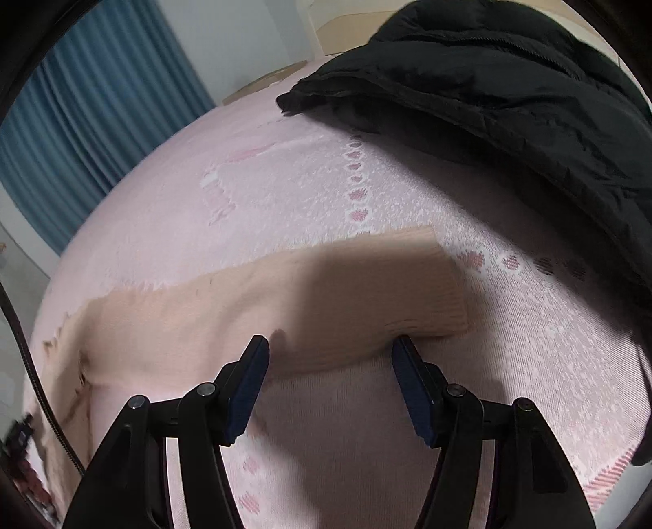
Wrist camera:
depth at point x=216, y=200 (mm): 264
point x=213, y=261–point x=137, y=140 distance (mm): 2026
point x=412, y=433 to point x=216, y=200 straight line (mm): 289
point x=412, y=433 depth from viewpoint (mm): 90
